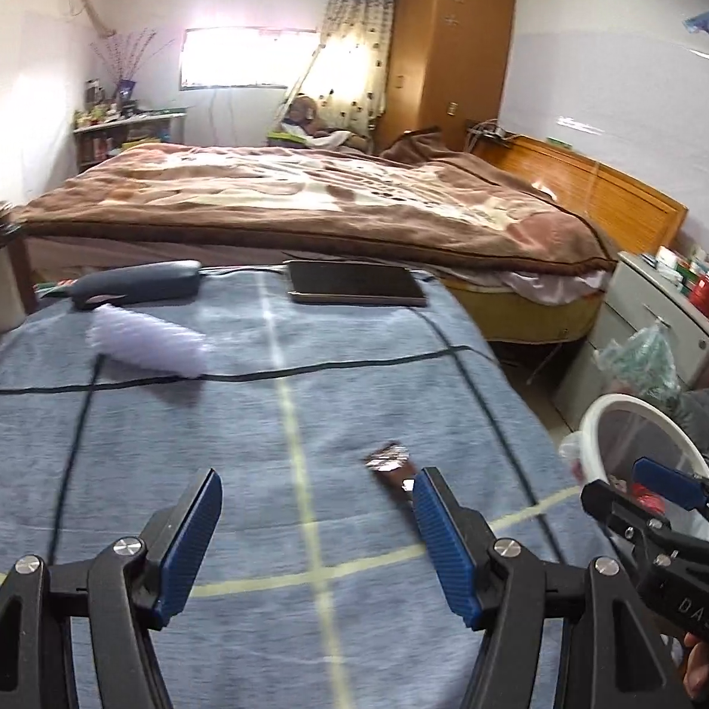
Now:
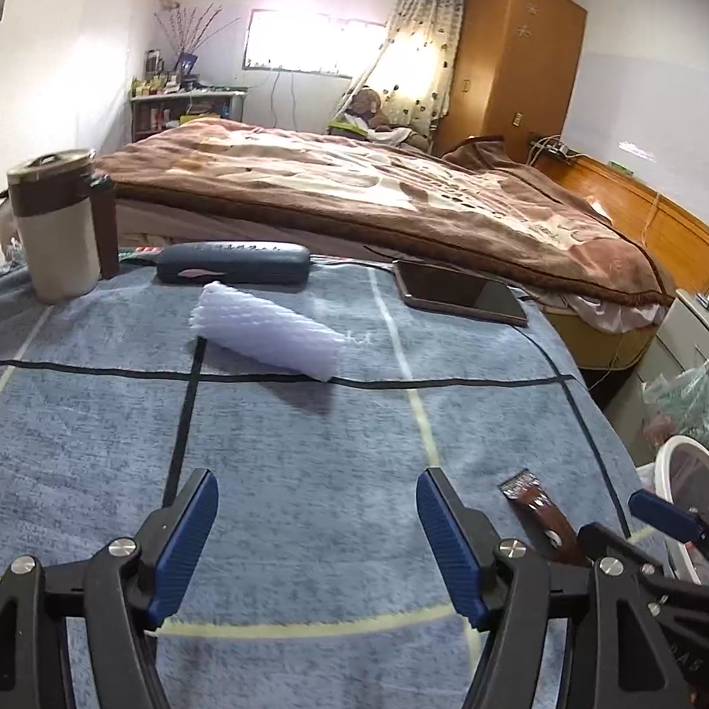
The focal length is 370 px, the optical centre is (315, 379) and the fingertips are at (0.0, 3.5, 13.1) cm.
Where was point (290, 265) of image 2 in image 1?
[179, 280]
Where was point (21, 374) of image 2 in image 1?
out of view
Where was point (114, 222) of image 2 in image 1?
[29, 264]
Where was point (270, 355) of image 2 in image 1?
[148, 361]
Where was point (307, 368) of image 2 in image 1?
[178, 368]
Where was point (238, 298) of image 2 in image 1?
[121, 316]
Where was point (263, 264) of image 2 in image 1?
[155, 283]
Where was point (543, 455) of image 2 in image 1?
[422, 427]
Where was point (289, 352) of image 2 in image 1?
[162, 357]
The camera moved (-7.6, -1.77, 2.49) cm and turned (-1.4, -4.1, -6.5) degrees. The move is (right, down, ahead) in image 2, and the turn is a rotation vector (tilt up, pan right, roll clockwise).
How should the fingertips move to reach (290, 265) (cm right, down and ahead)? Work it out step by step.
In image 1: (179, 280)
Lens distortion: too large to triangulate
Estimated depth ≈ 32.9 cm
Right of the camera ≈ -2.3 cm
Down from the camera ≈ -10.5 cm
Offset = (right, down, depth) − fingertips = (-2.3, -10.5, 32.9) − (0.0, 3.5, 13.1) = (-2.3, -14.0, 19.8) cm
Is that point where the fingertips would close? no
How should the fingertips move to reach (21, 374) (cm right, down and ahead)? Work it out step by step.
In image 1: out of view, so can't triangulate
Estimated depth ≈ 21.2 cm
Right of the camera ≈ -22.0 cm
Down from the camera ≈ -0.4 cm
Offset = (right, down, depth) − fingertips = (-22.0, -0.4, 21.2) − (0.0, 3.5, 13.1) = (-22.0, -3.9, 8.1) cm
Is that point where the fingertips would close? no
